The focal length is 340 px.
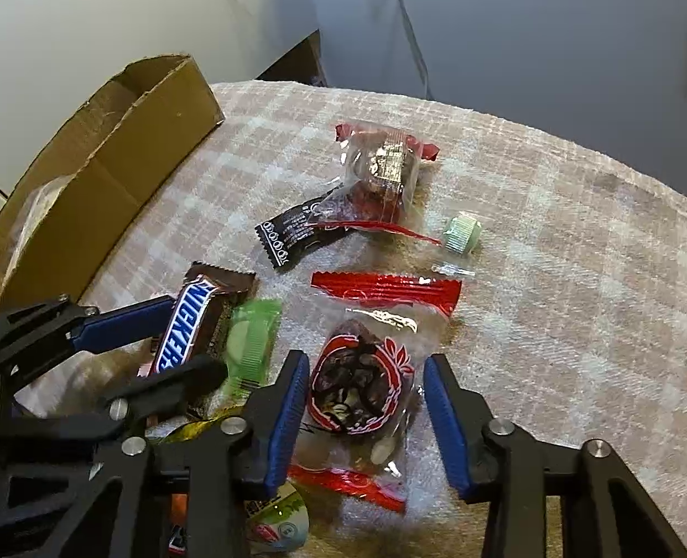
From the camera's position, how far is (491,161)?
0.553ft

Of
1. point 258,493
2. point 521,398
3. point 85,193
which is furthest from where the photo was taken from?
point 85,193

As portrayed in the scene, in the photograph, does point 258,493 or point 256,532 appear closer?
point 258,493

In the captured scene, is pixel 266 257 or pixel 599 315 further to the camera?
pixel 266 257

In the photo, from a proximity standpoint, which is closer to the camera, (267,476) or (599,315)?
(267,476)

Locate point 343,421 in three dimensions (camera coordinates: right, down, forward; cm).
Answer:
(0.0, 4.7, 10.5)

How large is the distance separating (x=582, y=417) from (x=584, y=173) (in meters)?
0.131

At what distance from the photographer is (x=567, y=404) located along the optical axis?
10.9 cm

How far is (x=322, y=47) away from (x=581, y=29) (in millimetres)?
532

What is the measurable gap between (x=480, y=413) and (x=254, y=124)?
0.234m

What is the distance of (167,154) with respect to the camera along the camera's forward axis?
215 millimetres

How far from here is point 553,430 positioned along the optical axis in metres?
0.107

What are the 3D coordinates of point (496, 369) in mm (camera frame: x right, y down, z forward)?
(61, 36, 124)

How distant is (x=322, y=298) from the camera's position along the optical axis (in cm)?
15.6

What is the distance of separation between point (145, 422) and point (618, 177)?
25.7 cm

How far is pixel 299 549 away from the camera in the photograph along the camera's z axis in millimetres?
106

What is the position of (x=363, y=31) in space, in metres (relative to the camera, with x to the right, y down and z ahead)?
(0.033, -0.491, 0.547)

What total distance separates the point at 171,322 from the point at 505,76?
0.619 meters

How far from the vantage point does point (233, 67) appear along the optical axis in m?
0.473

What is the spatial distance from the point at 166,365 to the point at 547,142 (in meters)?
0.238

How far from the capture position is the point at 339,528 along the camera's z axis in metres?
0.108

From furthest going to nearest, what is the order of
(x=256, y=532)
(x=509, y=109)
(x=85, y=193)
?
(x=509, y=109), (x=85, y=193), (x=256, y=532)

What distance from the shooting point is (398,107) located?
205 millimetres
